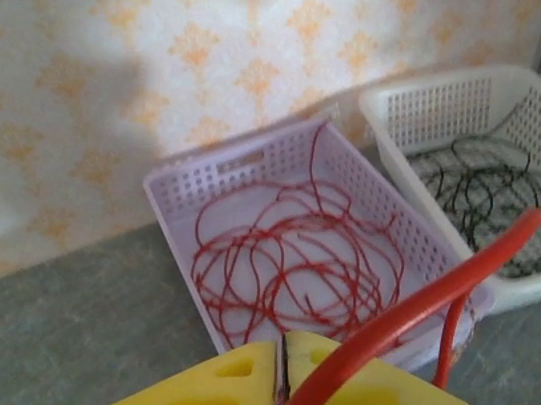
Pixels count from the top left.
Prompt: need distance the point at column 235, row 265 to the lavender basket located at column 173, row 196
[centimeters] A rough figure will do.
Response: 12 centimeters.

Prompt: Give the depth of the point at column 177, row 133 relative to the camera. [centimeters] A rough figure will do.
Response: 65 centimeters.

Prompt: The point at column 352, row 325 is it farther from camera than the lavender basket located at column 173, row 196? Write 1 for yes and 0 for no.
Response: 0

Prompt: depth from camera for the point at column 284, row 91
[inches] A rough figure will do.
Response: 26 inches.

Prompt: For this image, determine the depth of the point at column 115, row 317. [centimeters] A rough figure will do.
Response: 60 centimeters.

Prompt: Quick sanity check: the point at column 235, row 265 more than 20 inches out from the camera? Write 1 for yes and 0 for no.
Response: 1

